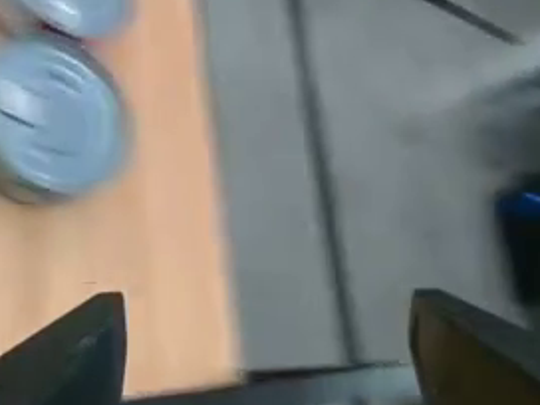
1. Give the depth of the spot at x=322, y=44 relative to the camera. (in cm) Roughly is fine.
Maybe 216 centimetres.
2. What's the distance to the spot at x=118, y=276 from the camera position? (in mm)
Roughly 353 millimetres.
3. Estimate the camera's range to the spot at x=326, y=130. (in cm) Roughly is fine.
It's about 205 centimetres away.
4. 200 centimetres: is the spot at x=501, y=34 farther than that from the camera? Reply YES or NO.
YES
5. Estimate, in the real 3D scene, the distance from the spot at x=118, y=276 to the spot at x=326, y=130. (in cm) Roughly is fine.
I get 174 centimetres.
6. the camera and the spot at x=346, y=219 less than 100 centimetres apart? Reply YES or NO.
NO
